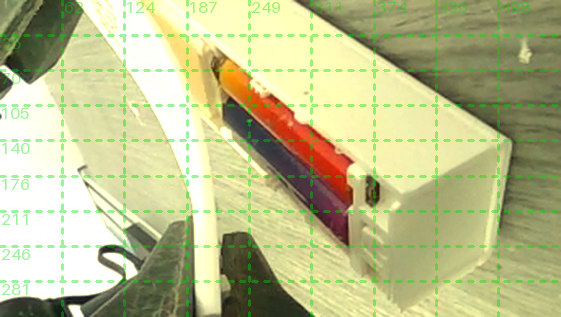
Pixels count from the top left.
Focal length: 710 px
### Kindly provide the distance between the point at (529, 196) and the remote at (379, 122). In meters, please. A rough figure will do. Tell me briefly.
Approximately 0.03 m.

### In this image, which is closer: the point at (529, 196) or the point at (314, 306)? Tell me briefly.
The point at (529, 196).

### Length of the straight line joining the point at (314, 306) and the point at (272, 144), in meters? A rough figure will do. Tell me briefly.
Roughly 0.12 m in a straight line.

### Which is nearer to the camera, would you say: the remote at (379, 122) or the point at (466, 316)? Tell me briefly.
The remote at (379, 122) sits closer.

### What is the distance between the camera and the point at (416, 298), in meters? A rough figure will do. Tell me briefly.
Roughly 0.12 m.

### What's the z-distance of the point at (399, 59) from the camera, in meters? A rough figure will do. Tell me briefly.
The depth is 0.13 m.

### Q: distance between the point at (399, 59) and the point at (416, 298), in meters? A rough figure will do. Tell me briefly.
Close to 0.04 m.

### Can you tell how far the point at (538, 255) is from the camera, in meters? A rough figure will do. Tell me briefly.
The depth is 0.12 m.

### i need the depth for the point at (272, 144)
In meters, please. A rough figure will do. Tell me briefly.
Roughly 0.13 m from the viewpoint.

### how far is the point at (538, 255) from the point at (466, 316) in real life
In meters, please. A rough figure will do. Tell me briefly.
The distance is about 0.04 m.

